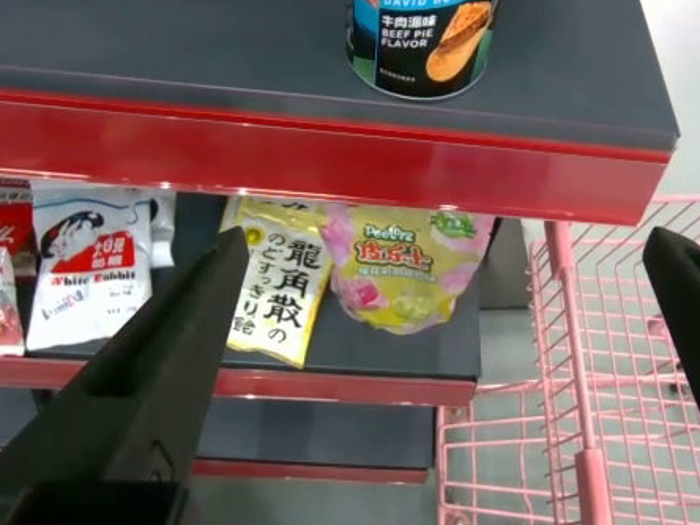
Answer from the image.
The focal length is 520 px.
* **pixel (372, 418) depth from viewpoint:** 94.6 centimeters
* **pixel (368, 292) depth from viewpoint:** 56.3 centimeters
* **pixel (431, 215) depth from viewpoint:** 48.0 centimeters
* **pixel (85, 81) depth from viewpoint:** 22.9 centimeters
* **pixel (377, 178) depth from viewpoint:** 24.0 centimeters
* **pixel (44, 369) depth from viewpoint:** 61.9 centimeters
